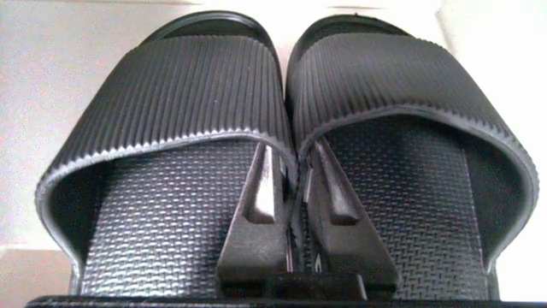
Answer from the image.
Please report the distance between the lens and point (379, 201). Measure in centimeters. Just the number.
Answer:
12.8
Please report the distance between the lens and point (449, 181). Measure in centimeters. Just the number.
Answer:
13.4
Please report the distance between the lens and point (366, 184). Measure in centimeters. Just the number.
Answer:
13.3
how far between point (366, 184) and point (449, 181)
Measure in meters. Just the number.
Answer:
0.041
